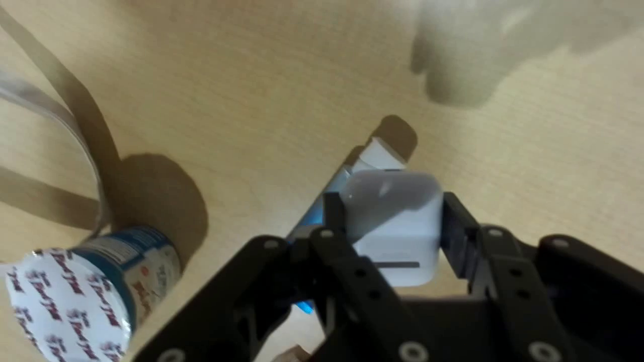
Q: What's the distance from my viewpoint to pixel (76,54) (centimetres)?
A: approx. 30.3 cm
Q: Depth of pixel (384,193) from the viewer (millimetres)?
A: approx. 154 mm
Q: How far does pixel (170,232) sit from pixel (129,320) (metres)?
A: approx. 0.086 m
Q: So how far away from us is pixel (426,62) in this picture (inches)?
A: approx. 9.9 in
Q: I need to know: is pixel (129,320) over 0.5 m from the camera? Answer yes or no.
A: no
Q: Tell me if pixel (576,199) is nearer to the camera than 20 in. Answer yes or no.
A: yes
